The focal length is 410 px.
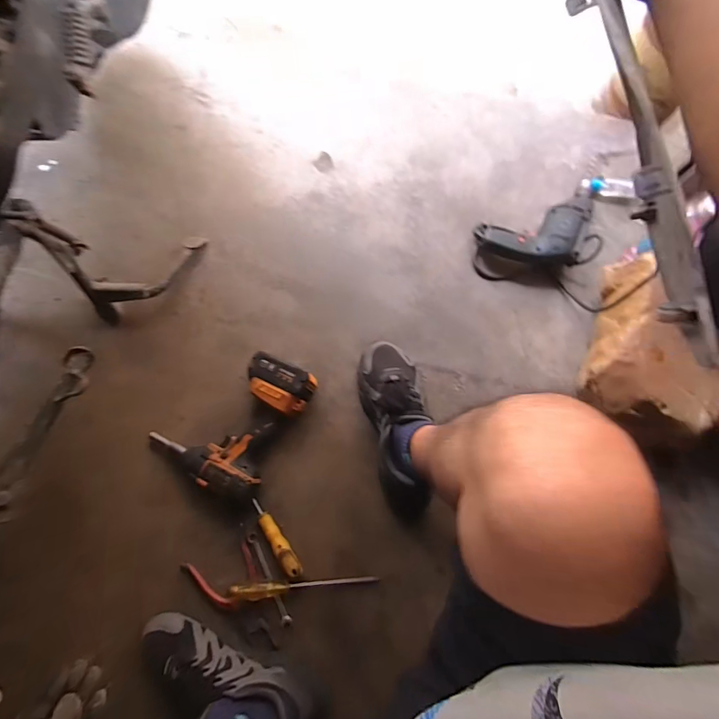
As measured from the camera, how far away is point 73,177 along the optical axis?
88.7 cm

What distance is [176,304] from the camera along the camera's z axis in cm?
80.0

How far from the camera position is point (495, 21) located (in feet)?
3.428

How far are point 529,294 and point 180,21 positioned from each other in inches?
42.67

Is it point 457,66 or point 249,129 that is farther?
point 457,66

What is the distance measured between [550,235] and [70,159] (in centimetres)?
104.8

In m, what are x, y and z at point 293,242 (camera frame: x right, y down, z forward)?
(-0.136, -0.240, 0.832)

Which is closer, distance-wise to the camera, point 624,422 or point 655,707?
point 655,707

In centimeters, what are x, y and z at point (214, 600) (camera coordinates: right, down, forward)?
(-23.6, 39.1, 66.1)

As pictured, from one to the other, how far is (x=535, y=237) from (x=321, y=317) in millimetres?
447

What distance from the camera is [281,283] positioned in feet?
2.663

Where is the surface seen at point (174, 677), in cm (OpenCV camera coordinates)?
(-26.1, 45.1, 57.8)

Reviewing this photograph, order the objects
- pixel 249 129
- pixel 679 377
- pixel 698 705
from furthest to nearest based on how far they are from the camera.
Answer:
pixel 249 129
pixel 679 377
pixel 698 705

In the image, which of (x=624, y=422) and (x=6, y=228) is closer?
(x=6, y=228)

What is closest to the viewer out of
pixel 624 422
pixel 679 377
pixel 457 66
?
pixel 679 377

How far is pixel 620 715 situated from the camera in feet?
0.622

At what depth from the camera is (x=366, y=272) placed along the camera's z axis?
0.819m

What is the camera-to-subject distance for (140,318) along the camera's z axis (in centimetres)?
79.4

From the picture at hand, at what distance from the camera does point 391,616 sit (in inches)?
26.03

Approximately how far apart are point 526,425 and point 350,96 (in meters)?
1.015

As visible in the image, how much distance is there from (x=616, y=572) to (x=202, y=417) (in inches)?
26.14

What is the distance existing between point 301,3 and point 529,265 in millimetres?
953

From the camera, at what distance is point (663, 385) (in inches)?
25.66
